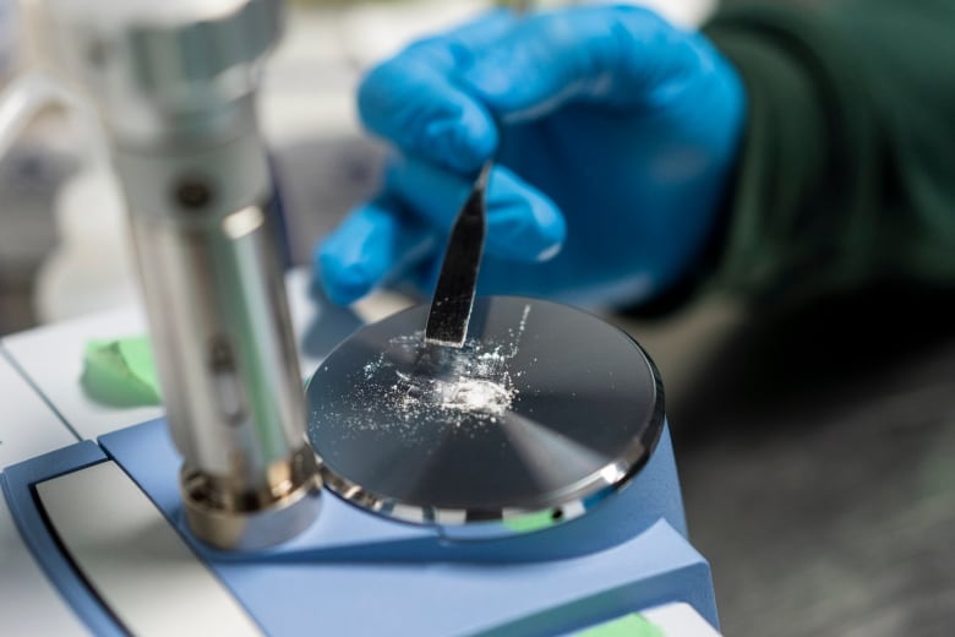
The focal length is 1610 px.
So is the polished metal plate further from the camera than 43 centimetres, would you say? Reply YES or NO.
NO
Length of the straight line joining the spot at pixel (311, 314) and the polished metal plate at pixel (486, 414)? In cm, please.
7.7 centimetres
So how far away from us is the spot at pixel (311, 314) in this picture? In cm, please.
33.9 centimetres
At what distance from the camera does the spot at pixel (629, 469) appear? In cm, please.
26.8 centimetres
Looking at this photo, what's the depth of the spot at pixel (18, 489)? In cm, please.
28.0 centimetres
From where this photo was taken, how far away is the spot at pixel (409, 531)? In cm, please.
26.5 centimetres
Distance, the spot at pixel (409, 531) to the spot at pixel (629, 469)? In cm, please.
3.8 centimetres
